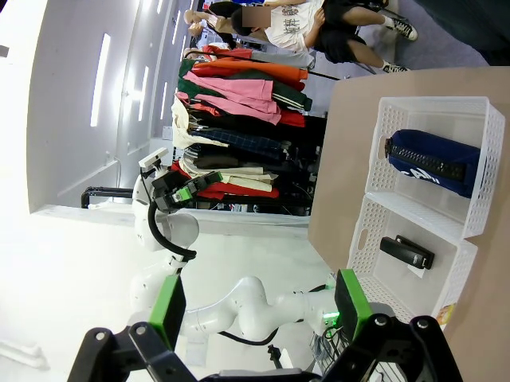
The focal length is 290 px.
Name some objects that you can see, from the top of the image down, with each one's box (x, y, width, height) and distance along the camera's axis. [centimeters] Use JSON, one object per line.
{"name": "orange garment", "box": [194, 57, 114, 27], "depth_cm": 183.9}
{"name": "pink jacket", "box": [183, 72, 96, 42], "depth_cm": 175.5}
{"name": "pink jacket", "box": [195, 94, 86, 31], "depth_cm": 178.5}
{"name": "white plastic basket", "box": [365, 97, 140, 147], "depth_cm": 42.4}
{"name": "plaid shirt", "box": [189, 129, 93, 31], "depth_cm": 194.6}
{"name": "navy blue pouch", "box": [385, 130, 95, 68], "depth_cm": 34.8}
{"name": "clothes rack", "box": [80, 186, 53, 23], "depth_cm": 205.5}
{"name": "clothes rack", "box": [194, 195, 119, 13], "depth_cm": 220.4}
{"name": "white plastic basket", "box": [347, 197, 130, 125], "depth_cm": 61.2}

